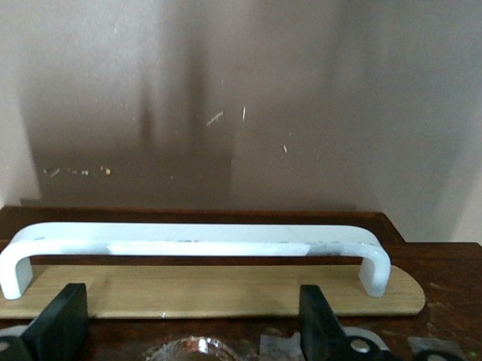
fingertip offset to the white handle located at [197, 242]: right by 0 cm, up by 3 cm, back by 1 cm
